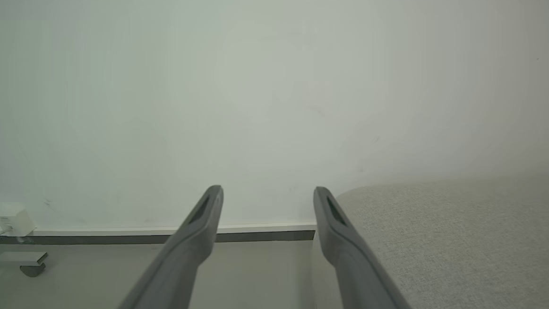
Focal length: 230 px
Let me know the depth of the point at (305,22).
53.4 cm
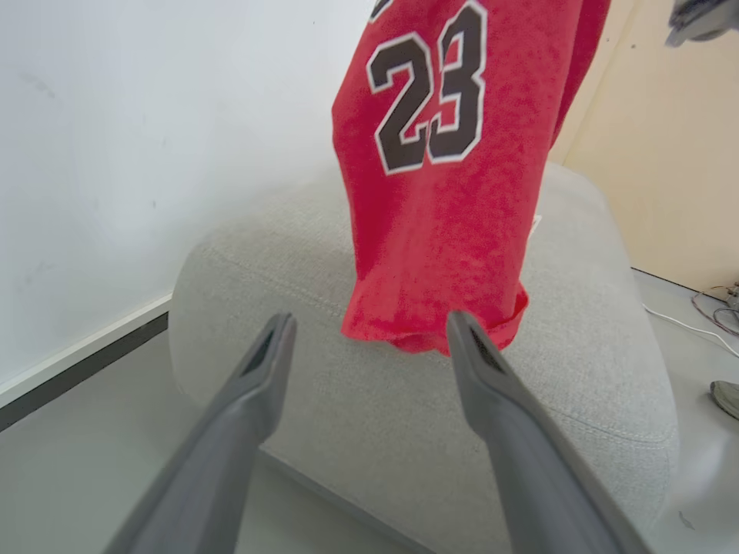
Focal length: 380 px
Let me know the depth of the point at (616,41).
124.7 cm
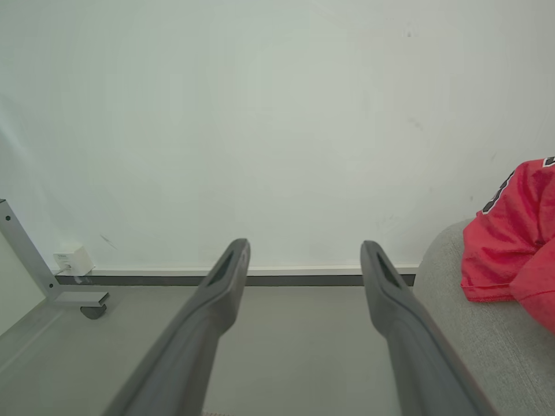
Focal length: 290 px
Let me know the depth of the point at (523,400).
18.6 cm
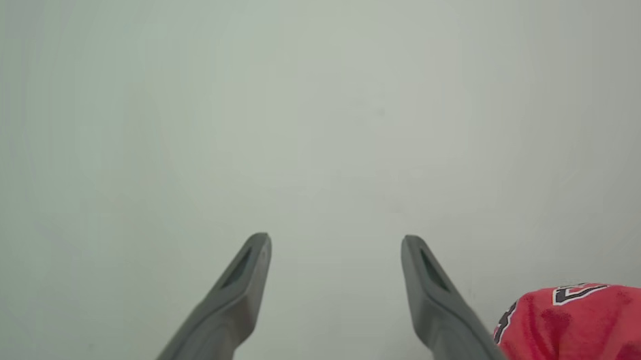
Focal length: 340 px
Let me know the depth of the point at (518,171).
52.1 cm
